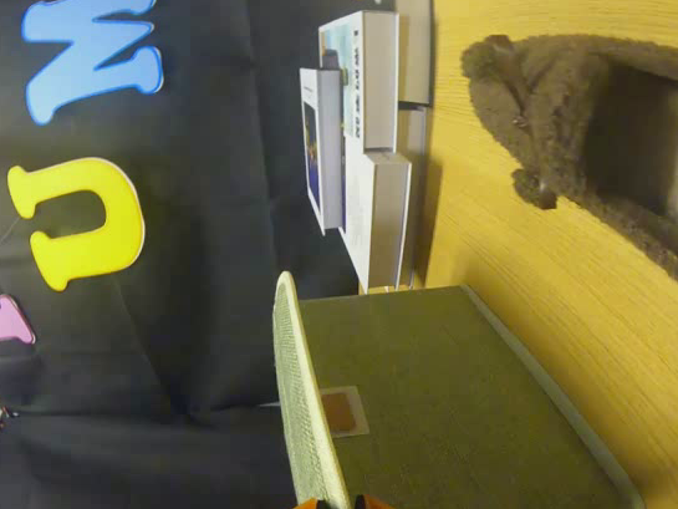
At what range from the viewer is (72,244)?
0.80m

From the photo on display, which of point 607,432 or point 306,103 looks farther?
point 306,103

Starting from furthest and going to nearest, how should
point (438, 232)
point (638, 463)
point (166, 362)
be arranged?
point (166, 362)
point (438, 232)
point (638, 463)

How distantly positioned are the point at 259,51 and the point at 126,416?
3.663ft

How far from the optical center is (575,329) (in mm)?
229

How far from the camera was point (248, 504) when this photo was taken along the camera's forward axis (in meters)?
0.75

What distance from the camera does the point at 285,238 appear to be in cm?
87.3

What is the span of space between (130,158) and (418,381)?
75.9 cm

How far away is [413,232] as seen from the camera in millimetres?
458

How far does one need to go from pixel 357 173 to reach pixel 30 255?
2.731 feet

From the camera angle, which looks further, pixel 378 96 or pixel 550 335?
pixel 378 96

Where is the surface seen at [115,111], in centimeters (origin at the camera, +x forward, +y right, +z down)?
(67.9, -43.0, -35.2)

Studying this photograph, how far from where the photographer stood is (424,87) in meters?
0.37

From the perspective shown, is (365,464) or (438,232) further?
(438,232)

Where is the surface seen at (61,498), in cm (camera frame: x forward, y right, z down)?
(68.2, -73.3, 65.8)

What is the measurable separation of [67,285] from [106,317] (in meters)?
0.14

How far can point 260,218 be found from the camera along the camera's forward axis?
33.25 inches

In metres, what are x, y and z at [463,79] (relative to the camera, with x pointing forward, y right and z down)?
(0.319, 0.105, -0.183)

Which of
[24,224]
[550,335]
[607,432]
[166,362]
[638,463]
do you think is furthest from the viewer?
[166,362]

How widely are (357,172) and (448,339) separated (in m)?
0.25

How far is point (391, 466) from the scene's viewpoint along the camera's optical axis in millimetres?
176

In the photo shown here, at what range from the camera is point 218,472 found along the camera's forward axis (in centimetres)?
83.4

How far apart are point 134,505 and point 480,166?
3.406ft
